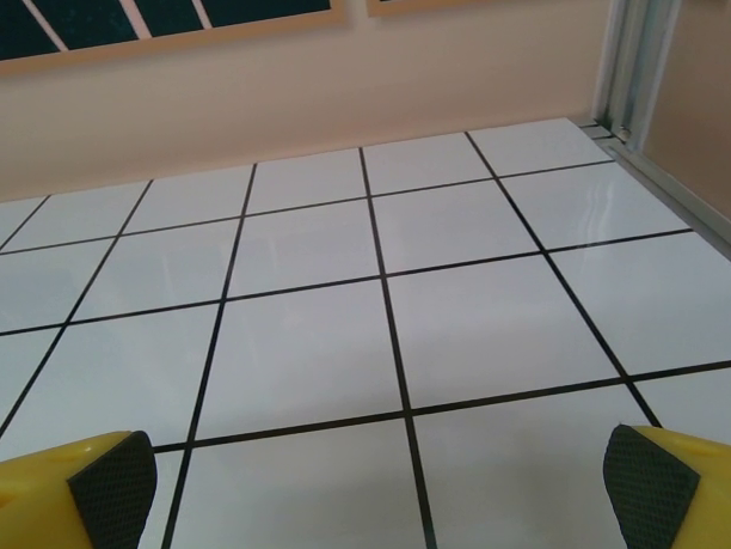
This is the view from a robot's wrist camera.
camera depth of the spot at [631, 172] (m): 0.355
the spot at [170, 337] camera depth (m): 0.272
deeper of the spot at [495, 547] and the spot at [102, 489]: spot at [495, 547]
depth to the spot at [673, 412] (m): 0.197
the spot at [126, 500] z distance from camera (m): 0.084
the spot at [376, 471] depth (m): 0.193
